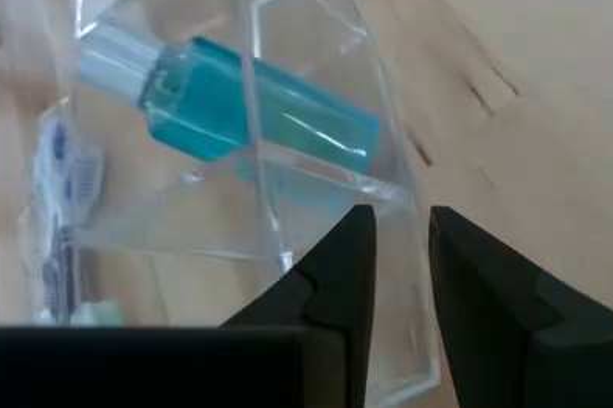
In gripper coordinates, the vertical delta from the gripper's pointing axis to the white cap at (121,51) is 28 mm up.
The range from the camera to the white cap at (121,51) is 147 mm.
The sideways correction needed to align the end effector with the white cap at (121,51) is 79 mm to the left.
